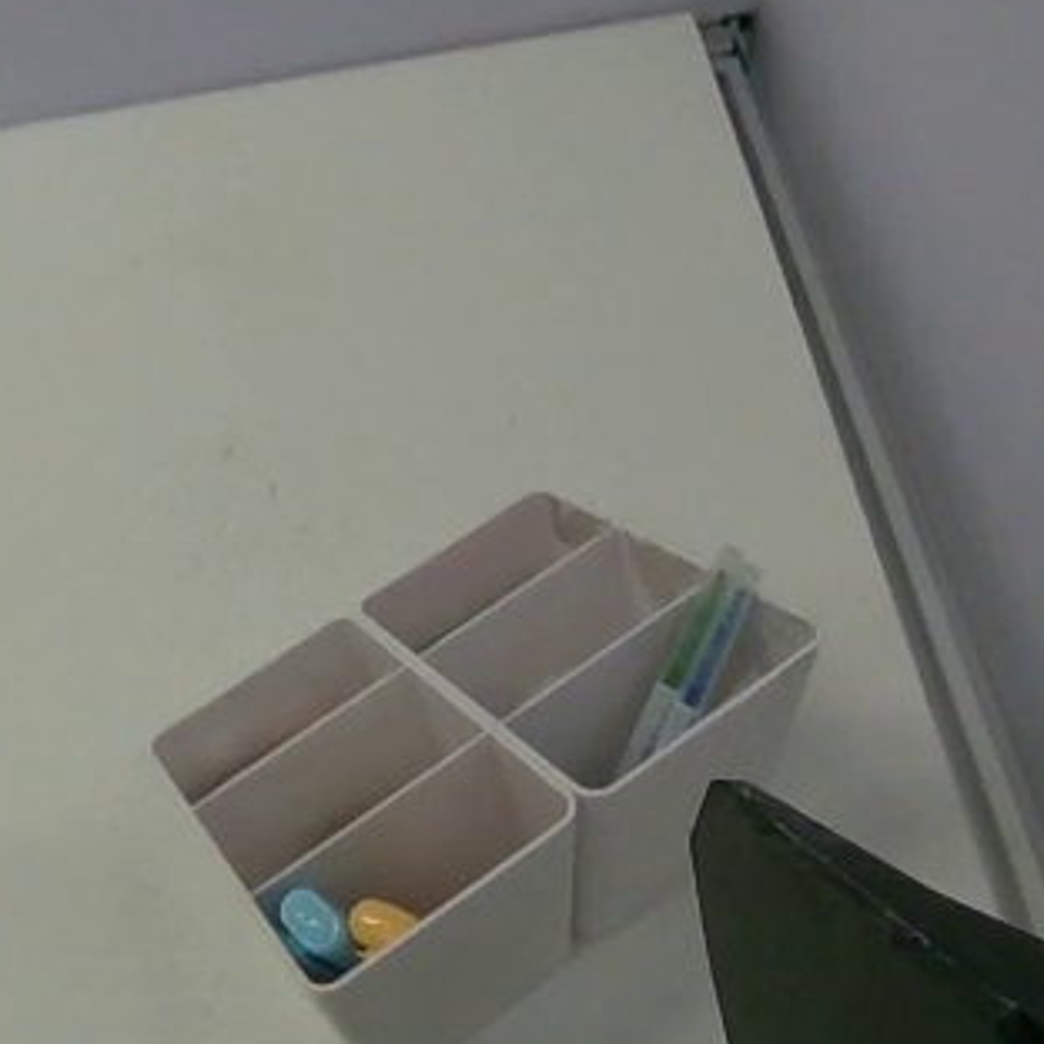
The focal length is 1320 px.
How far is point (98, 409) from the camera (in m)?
0.683
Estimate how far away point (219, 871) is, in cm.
53.8
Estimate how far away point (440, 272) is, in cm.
70.1
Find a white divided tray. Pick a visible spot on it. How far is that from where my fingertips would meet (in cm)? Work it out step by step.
Where the fingertips would meet: at (312, 809), depth ≈ 14.9 cm
White divided tray: at (329, 774), depth ≈ 48.5 cm
Ahead = object depth - fingertip depth = 48.5 - 14.9 = 33.6 cm
Right of the fingertips ≈ -0.7 cm
Down from the fingertips ≈ 3.1 cm
Distance = sqrt(ahead^2 + right^2 + down^2) = sqrt(33.6^2 + (-0.7)^2 + 3.1^2) = 33.7 cm
